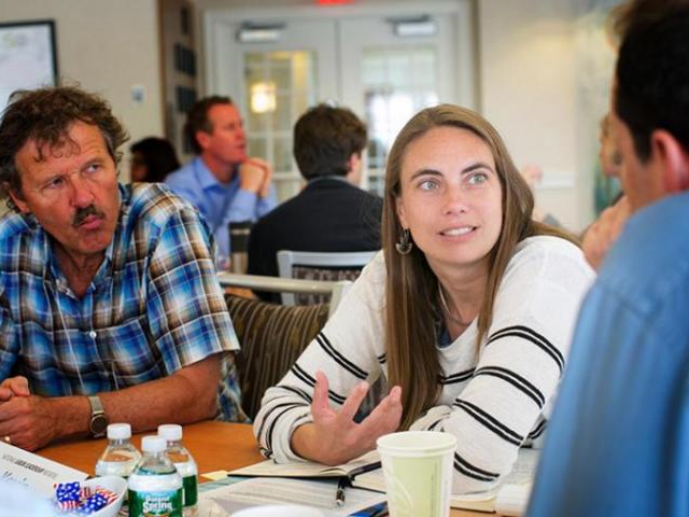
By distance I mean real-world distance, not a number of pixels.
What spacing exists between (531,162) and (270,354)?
5938 mm

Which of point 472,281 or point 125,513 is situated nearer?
point 125,513

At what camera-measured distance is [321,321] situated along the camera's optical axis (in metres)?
2.16

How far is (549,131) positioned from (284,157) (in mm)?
2056

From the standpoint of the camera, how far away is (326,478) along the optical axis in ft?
4.89

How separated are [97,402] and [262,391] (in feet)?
1.51

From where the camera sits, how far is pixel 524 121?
7.87m

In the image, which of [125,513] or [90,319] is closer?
[125,513]

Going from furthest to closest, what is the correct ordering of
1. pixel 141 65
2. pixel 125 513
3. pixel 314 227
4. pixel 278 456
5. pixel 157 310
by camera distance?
pixel 141 65 → pixel 314 227 → pixel 157 310 → pixel 278 456 → pixel 125 513

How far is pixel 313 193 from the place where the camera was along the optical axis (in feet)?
12.4

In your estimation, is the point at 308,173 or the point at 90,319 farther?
the point at 308,173

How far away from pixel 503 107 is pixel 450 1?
94 cm

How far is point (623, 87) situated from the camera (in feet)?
2.47

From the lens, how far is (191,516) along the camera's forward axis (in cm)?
130

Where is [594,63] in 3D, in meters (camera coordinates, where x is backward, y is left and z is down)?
(-7.05, -1.71, -1.33)

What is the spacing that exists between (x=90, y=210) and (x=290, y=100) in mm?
6079

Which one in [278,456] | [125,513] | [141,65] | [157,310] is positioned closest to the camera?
[125,513]

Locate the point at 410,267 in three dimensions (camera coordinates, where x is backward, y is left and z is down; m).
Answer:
(-1.95, -0.13, 0.02)

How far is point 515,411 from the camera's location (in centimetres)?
150

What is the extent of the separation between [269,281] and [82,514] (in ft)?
3.75

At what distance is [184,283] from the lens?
2134 mm

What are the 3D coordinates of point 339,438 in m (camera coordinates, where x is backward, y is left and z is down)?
(-1.50, 0.01, 0.26)

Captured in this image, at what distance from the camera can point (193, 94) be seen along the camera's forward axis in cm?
815
